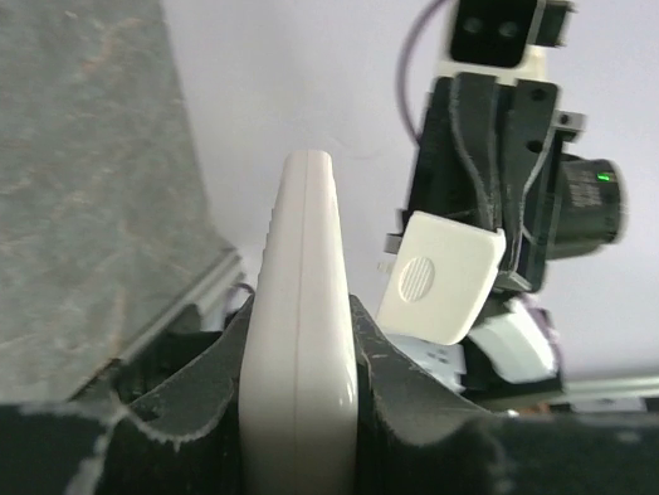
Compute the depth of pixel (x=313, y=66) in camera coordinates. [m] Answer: 0.784m
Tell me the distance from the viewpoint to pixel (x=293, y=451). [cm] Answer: 7.7cm
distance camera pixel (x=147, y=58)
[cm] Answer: 66.2cm
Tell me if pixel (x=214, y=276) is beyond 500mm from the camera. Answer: yes
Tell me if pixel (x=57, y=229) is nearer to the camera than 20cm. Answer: no
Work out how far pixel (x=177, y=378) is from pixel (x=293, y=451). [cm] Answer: 2.4cm
